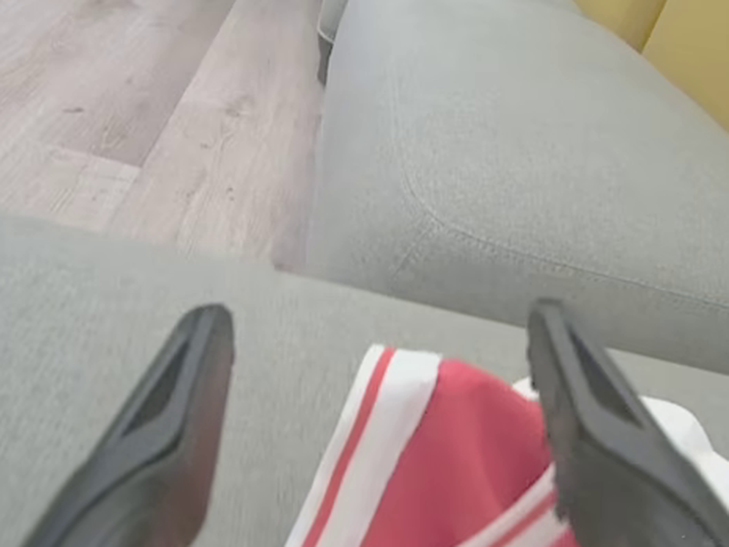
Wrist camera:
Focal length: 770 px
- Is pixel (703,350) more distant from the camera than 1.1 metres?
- nope
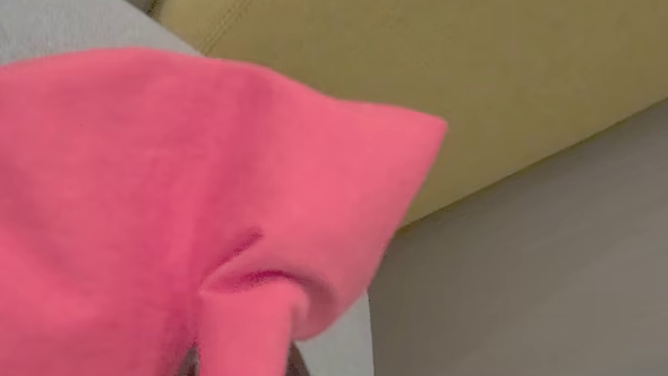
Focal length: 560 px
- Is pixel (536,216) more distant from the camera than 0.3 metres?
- yep
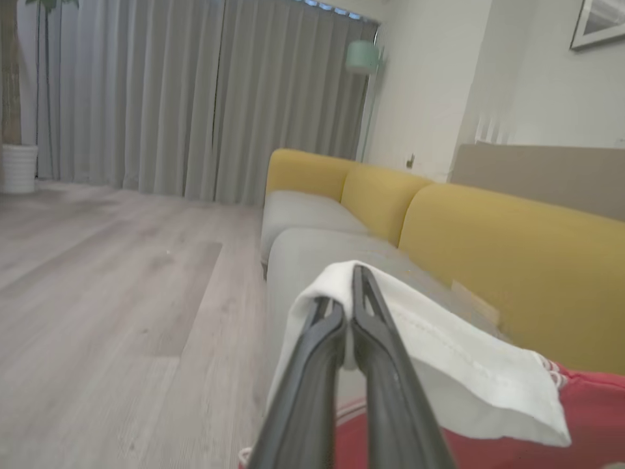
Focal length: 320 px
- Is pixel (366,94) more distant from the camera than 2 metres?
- yep
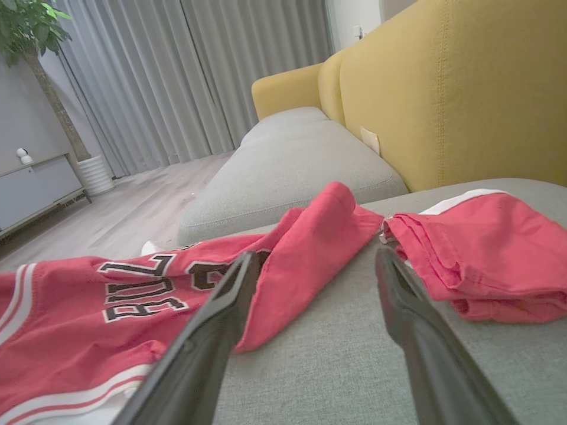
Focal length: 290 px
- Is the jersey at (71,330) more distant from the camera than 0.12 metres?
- yep
